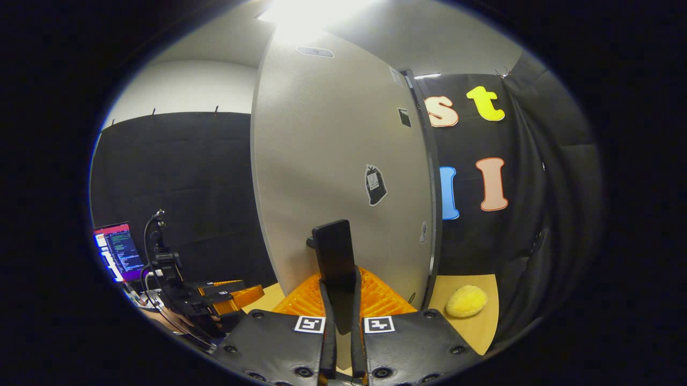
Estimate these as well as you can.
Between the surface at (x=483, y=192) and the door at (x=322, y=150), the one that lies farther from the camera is the surface at (x=483, y=192).
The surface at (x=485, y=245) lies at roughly 64.7 centimeters from the camera.
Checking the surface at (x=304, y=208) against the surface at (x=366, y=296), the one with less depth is the surface at (x=366, y=296).
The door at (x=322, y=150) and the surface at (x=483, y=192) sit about 87.8 centimeters from each other.
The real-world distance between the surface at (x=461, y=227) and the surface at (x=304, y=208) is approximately 87.0 centimeters.
